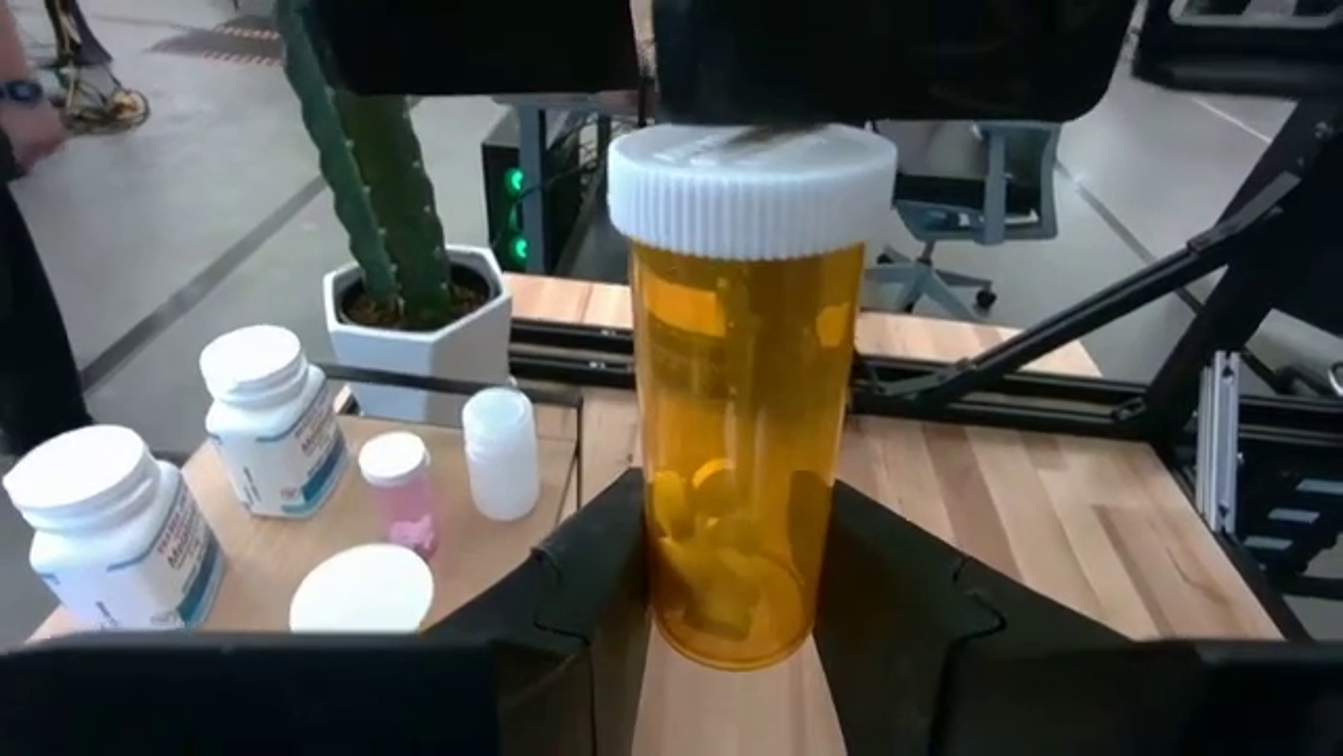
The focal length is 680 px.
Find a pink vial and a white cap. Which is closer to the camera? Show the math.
Pink vial: pixel (393, 454), depth: about 29.1 cm
White cap: pixel (725, 192), depth: about 6.5 cm
Depths: 6.5 < 29.1
Closer to the camera: white cap
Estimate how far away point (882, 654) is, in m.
0.073
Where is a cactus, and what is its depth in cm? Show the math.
Position in the image: (361, 129)
Edges: (323, 176), (416, 143)
Apparent size = sqrt((416 - 323)^2 + (176 - 143)^2) = 99 px
Physical size: about 6.6 cm
Depth = focal length * physical size / apparent size = 680 * 6.6 / 99 = 45.3 cm
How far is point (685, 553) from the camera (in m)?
0.086
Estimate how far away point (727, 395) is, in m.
0.075
